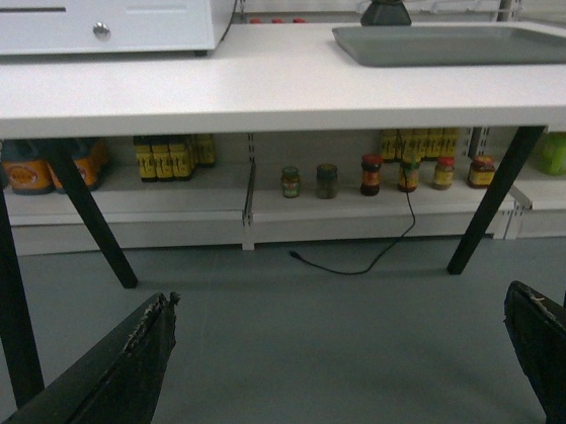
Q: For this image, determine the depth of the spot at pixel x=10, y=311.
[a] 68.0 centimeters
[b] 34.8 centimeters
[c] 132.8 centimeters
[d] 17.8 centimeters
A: a
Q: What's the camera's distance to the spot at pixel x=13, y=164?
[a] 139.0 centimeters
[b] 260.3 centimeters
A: a
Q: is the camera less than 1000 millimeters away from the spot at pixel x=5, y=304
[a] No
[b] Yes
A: b
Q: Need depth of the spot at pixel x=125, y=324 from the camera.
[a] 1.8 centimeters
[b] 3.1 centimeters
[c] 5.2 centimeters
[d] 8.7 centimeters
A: d
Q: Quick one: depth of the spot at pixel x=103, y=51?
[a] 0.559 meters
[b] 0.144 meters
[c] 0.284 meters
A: a
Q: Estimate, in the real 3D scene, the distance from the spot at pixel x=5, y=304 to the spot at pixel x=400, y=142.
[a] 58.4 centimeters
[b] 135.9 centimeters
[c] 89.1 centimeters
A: b
